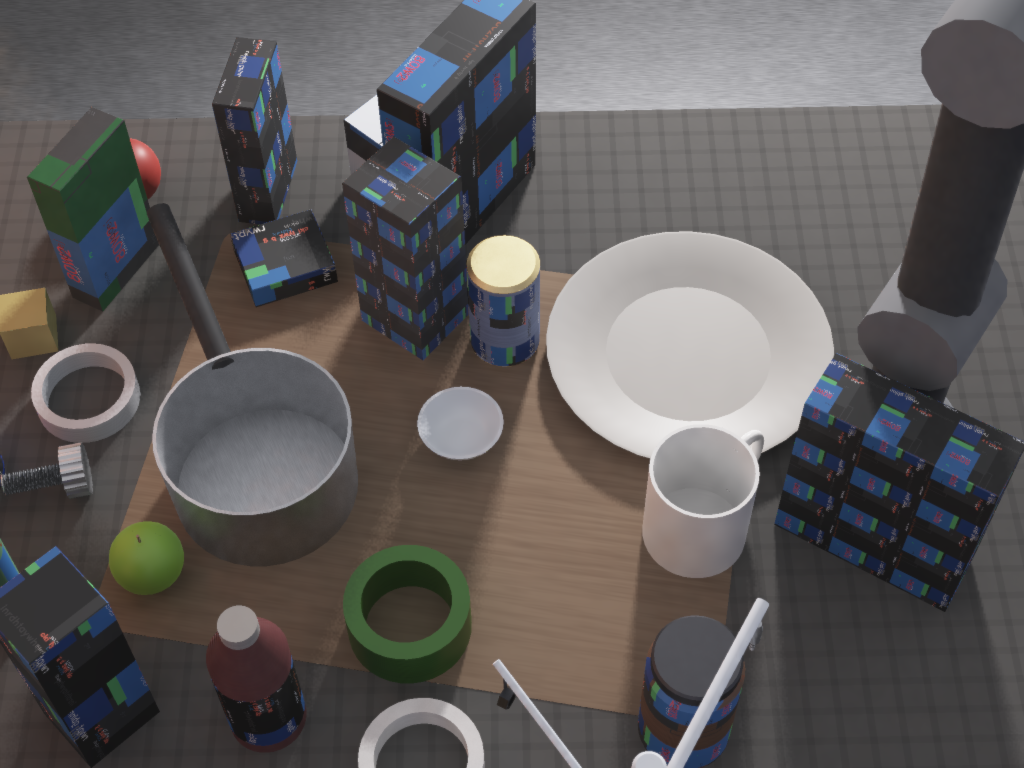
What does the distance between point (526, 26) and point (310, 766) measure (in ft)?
2.264

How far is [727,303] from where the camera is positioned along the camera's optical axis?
1589mm

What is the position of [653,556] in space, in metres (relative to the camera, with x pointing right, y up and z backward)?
(0.124, -0.151, -1.434)

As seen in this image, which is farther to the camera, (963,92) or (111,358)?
(111,358)

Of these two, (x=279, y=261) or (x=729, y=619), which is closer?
(x=729, y=619)

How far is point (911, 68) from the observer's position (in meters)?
2.766

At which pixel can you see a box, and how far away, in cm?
(255, 130), 153.8 cm

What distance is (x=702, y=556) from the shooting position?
1394mm

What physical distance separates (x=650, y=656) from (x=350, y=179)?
487mm

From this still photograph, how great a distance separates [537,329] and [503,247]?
0.097m

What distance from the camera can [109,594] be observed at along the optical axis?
142.3 cm

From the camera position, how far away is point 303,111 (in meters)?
2.723

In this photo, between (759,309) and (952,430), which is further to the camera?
(759,309)

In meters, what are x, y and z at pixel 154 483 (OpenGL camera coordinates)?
(-0.323, -0.090, -1.486)

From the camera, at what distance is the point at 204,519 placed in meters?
1.381

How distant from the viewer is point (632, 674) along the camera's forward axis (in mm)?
1377

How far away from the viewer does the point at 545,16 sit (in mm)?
2844

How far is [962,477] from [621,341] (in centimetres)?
40.8
